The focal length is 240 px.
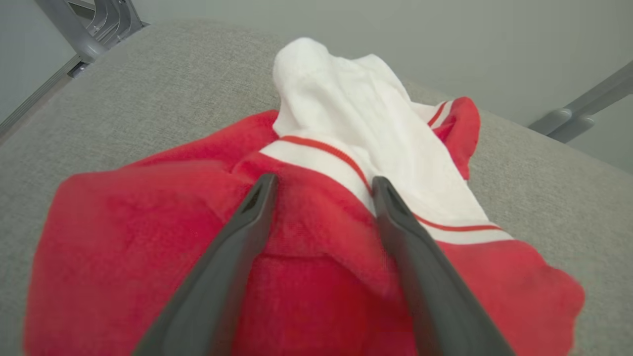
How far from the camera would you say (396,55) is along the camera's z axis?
1.456 ft

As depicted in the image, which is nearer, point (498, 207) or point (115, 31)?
point (498, 207)

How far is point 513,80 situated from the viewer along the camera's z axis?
1.394 feet

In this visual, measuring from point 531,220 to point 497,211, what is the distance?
0.02 m

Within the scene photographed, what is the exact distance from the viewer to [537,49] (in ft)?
1.21

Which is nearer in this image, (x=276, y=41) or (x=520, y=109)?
(x=276, y=41)

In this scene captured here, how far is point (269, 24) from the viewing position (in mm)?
454

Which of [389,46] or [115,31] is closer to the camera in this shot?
[389,46]

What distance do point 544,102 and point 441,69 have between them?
21.2 centimetres

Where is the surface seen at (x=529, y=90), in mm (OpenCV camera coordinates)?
(397, -147, 432)

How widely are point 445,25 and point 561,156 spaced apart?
306 millimetres

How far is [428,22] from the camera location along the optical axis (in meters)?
0.38

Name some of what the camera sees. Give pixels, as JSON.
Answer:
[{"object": "crumpled red-and-white striped garment", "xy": [124, 232]}]

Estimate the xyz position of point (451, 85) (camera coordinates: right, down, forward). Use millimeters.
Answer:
(266, -165, 466)

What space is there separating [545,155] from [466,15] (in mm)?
301

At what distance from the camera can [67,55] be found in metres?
0.45

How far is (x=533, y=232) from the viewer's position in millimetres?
135

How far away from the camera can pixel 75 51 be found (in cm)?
44.7
